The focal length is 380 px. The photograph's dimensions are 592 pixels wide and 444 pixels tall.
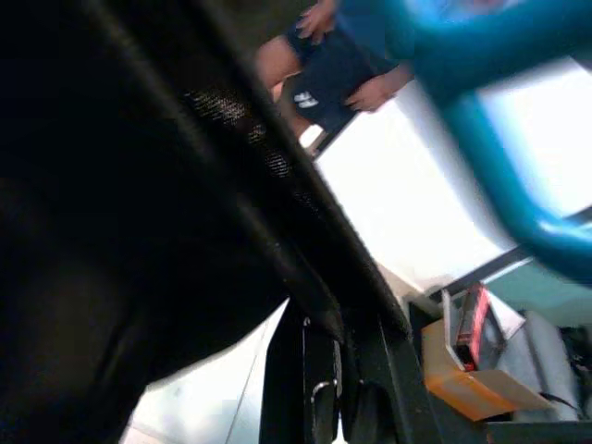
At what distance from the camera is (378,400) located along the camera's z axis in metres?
0.06

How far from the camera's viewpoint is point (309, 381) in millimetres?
70

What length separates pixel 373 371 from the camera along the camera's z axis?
67 mm

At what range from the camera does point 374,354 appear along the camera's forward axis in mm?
69

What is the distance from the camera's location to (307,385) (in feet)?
0.23

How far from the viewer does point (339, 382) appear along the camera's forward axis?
7.2 cm
